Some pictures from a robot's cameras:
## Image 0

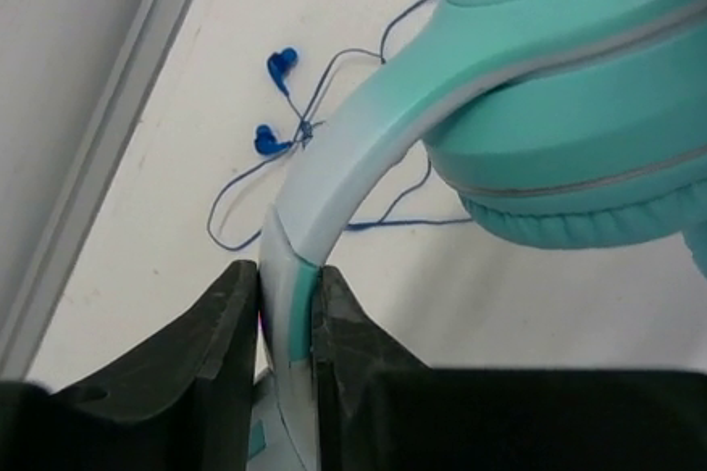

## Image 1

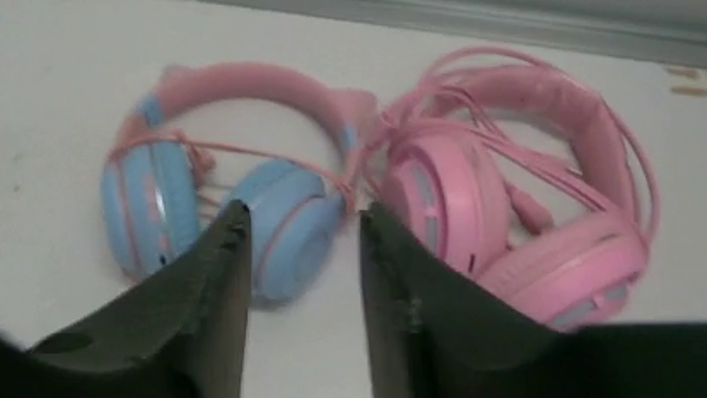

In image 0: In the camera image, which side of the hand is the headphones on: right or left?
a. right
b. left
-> a.
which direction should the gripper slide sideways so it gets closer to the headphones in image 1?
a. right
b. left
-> b.
